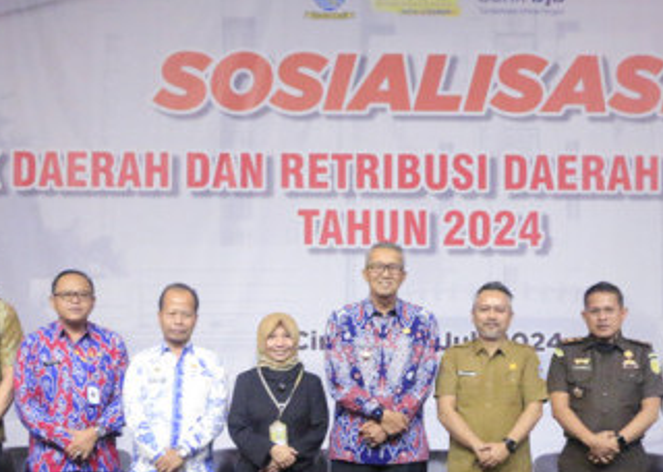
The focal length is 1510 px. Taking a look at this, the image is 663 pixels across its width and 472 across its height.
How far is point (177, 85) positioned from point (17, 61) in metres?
0.75

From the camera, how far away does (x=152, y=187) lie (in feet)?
23.1

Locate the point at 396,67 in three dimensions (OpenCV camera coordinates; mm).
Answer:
(304, -783, 7027)

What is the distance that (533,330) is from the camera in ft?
22.5

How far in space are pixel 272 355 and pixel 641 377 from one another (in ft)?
4.00

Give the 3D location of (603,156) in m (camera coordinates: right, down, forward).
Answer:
(1.26, -0.37, 6.95)

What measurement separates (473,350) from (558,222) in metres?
2.04

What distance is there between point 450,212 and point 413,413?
7.09 ft

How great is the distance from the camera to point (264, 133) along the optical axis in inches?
277

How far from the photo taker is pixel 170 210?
7.03 meters

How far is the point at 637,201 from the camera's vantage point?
6938 millimetres

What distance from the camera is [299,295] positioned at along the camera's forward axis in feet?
22.9

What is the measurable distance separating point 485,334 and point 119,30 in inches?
114

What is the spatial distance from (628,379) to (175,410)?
4.87 feet

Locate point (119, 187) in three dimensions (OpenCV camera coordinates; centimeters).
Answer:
(-98, -22, 704)

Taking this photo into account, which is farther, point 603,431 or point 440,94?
point 440,94

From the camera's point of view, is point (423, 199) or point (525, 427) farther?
point (423, 199)

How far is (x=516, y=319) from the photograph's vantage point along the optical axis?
6.87 meters

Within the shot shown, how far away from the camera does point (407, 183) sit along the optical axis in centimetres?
698

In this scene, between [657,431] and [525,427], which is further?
[657,431]

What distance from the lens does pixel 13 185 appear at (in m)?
7.05
